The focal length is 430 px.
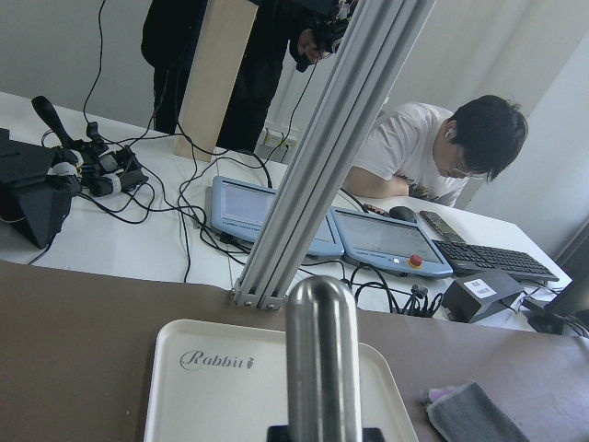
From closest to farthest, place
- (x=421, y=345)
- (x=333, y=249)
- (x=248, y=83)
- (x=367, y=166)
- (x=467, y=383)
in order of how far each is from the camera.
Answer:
(x=467, y=383), (x=421, y=345), (x=333, y=249), (x=367, y=166), (x=248, y=83)

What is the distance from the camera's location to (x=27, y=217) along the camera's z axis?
610 mm

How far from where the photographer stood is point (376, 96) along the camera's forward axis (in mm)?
441

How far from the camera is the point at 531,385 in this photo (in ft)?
2.253

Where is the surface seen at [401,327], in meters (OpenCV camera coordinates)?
(0.169, 0.165, 0.680)

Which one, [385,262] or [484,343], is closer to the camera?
[484,343]

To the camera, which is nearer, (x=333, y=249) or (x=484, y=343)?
(x=484, y=343)

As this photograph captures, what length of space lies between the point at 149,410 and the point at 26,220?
1.235 feet

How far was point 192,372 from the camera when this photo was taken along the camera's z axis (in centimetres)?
46.9

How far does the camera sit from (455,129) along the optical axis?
1.263 m

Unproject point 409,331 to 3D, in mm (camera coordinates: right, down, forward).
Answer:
(181, 171, 679)

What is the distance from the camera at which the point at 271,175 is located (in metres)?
1.195

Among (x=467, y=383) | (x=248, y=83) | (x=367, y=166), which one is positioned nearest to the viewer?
(x=467, y=383)

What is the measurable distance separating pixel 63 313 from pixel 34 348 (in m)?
0.051

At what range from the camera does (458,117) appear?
1.255 m

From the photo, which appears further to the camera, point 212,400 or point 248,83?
point 248,83

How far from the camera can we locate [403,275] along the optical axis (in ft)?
3.270

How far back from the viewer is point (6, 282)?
0.473 m

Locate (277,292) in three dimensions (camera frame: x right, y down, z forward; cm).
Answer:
(-2.4, 9.3, 58.0)

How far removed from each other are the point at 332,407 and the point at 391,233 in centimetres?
103.7

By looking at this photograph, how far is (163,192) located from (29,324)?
51.5 cm

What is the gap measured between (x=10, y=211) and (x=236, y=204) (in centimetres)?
42.7

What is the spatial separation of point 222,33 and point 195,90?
14.4 cm
